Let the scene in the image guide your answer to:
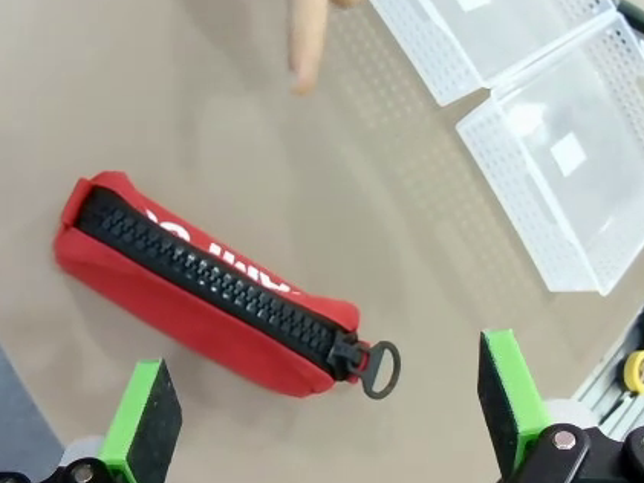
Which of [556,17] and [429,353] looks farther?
[556,17]

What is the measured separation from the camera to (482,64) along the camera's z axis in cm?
54.8

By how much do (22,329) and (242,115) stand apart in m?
0.24

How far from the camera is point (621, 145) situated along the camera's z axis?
61.9 cm

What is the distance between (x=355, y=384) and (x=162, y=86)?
284mm

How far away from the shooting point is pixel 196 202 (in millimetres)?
412

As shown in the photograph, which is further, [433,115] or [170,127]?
[433,115]

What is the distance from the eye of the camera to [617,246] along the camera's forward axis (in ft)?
1.70

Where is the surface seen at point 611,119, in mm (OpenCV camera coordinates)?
(365, -145, 620)

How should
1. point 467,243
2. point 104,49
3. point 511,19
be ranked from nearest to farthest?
1. point 104,49
2. point 467,243
3. point 511,19

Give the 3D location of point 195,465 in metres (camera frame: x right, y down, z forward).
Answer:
(-0.090, 0.165, 0.377)

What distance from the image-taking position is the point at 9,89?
36.7 centimetres

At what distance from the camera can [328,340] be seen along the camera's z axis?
0.33m

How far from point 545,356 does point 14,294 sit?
475mm

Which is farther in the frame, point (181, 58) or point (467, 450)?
point (467, 450)

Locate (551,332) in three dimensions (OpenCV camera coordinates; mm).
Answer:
(232, 94, 525)

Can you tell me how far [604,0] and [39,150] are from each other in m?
0.62

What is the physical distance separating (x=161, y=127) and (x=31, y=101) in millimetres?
105

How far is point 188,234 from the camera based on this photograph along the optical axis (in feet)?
1.23

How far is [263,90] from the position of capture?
17.65 inches

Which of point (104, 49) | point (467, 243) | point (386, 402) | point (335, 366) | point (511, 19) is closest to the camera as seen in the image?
point (335, 366)

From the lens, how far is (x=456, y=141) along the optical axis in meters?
0.52

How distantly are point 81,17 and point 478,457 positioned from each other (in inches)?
20.24
